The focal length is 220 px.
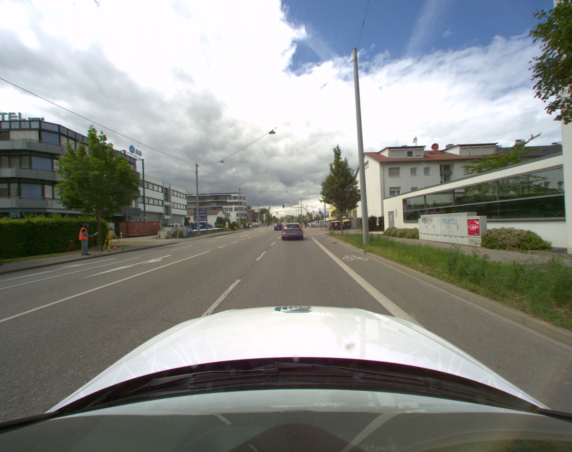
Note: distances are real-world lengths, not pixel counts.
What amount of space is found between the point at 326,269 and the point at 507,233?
828cm

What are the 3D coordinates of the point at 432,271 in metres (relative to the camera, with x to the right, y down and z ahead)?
(3.85, 1.17, 5.81)

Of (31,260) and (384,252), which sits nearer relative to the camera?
(384,252)

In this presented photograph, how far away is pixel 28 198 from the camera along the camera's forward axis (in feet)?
88.0

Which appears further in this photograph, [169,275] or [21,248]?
[21,248]

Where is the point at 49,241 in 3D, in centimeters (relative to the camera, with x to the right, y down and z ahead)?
(-1535, 97, 1491)

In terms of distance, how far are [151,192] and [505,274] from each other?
61.1m

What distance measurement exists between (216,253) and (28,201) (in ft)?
103

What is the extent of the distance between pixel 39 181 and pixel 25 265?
2796cm

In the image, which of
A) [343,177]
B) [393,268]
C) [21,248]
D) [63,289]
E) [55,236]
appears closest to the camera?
[63,289]

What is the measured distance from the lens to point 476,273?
183 inches

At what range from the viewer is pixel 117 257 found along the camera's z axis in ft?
38.1

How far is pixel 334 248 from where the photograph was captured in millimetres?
12604

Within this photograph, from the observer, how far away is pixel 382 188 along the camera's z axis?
30501mm

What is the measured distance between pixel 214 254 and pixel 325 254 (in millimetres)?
5329

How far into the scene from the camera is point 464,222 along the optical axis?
439 inches

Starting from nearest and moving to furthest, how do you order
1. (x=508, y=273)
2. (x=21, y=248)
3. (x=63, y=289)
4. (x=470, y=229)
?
(x=508, y=273)
(x=63, y=289)
(x=470, y=229)
(x=21, y=248)

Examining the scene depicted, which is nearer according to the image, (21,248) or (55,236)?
(21,248)

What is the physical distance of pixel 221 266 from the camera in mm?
7869

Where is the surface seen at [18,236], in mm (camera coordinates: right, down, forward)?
(-15728, 596, 13523)

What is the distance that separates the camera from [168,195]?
6207 cm

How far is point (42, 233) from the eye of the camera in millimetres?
14575

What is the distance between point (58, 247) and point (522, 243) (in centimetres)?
2550
